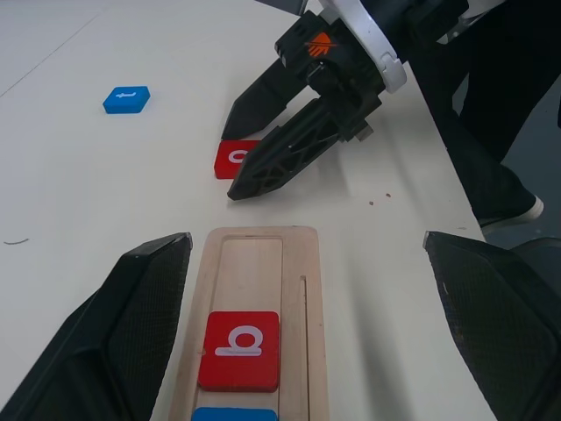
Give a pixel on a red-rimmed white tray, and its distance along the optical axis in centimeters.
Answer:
not found
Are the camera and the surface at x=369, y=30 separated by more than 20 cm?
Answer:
no
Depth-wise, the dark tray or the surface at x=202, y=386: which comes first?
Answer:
dark tray not found
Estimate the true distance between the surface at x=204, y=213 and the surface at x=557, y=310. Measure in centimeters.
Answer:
17.7 cm
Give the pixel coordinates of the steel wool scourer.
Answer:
not visible
